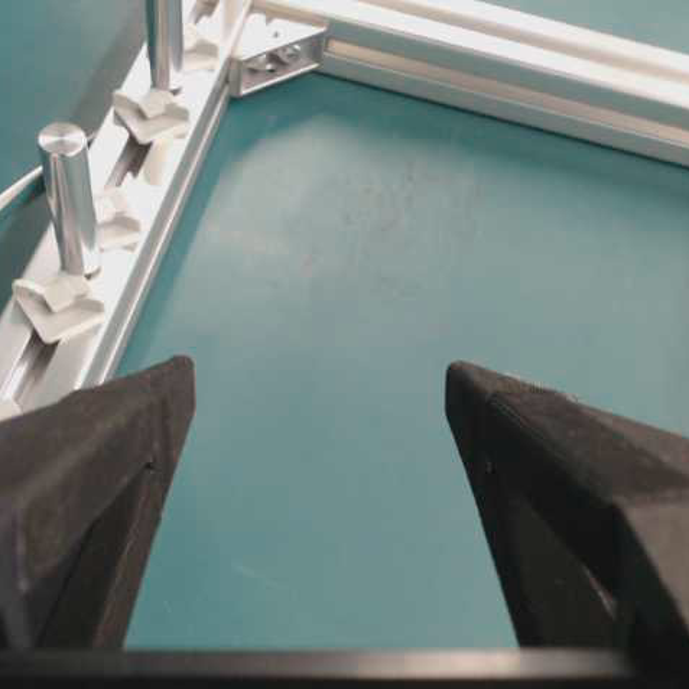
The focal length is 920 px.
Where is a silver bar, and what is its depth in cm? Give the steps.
Position in the image: (62, 140)
Edges: (48, 201), (92, 196)
Size in the image = sqrt((92 - 48)^2 + (201 - 196)^2) = 44 px
Physical size: about 1.1 cm
Depth = focal length * physical size / size in the image = 920 * 1.1 / 44 = 23.0 cm
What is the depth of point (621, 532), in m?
0.094
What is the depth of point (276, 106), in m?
0.364
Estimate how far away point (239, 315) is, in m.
0.309
